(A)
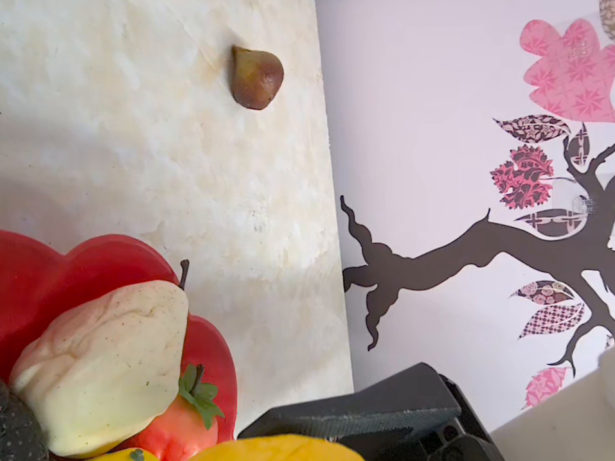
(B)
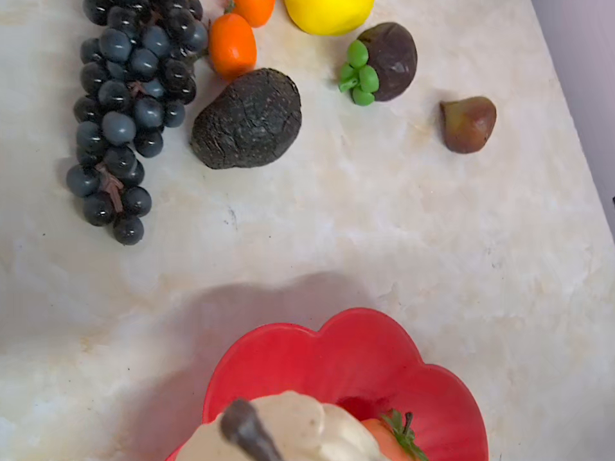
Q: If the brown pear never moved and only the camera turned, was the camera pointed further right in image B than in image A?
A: No
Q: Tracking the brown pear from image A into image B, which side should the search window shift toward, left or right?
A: Right
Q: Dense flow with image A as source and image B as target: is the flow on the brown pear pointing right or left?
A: Right
